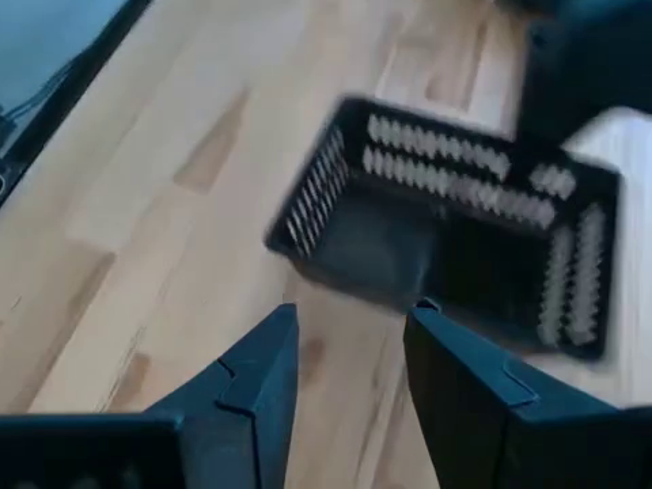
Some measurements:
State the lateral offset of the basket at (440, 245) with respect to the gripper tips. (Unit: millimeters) Right by 87 mm
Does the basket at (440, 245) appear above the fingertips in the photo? Yes
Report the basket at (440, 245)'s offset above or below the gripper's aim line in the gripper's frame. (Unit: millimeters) Down by 61 mm
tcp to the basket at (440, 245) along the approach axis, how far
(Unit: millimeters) 219 mm
